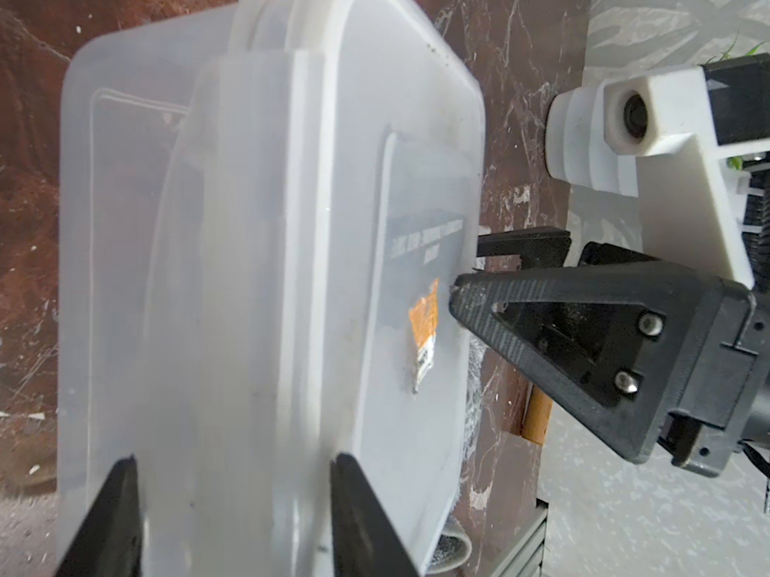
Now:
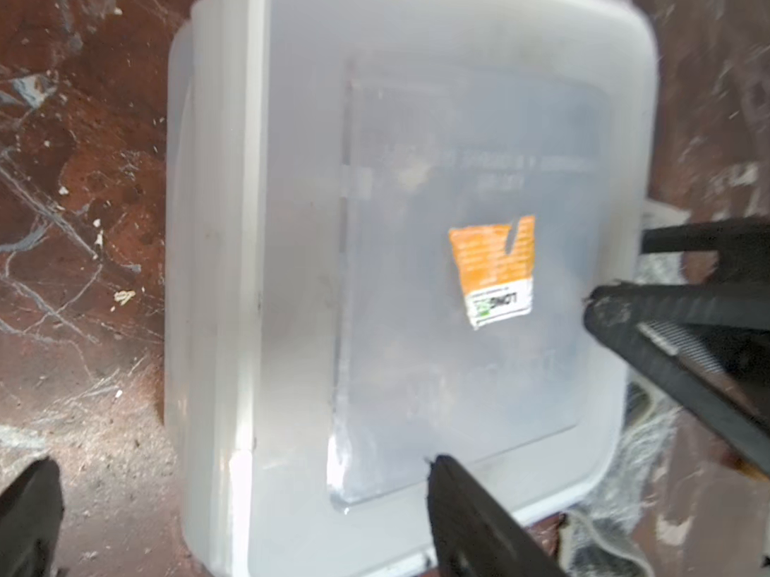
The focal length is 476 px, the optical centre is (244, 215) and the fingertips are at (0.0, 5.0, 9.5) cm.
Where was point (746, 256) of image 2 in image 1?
[544, 256]
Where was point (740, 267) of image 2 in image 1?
[541, 264]
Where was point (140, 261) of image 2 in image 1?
out of view
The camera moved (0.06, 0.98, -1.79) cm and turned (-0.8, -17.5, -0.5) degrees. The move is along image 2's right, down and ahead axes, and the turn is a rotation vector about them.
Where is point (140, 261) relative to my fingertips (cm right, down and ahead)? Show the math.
Same point in image 1: out of view, so can't triangulate
Estimated depth ~ 18.0 cm
Right of the camera ~ -4.0 cm
Down from the camera ~ 1.6 cm
From the fingertips = (right, down, depth) - fingertips = (-4.0, 1.6, 18.0) - (0.0, 5.0, 9.5) = (-4.0, -3.4, 8.5) cm
Between the fingers? no
